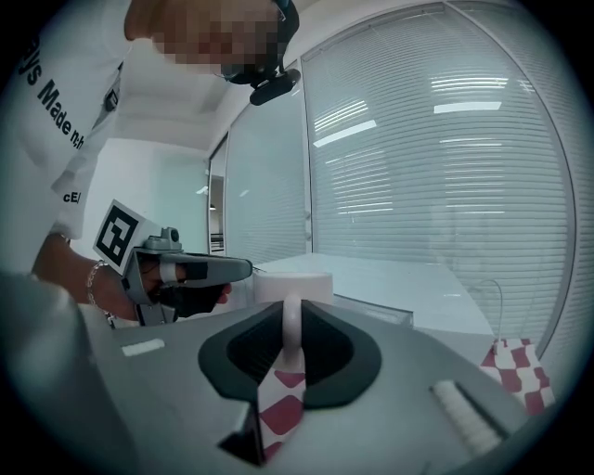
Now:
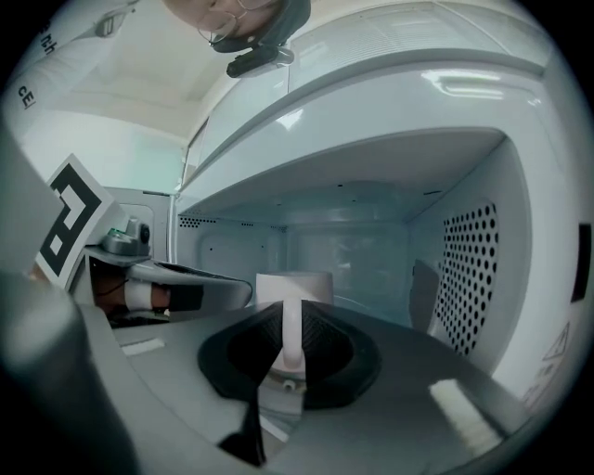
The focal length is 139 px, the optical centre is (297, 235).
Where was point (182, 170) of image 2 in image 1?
[206, 181]
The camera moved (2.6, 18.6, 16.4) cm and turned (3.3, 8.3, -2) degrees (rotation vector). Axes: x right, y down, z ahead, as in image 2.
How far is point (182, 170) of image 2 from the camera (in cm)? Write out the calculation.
Same point in image 1: (206, 181)
Lens distortion: too large to triangulate
Depth by eye: about 191.1 cm
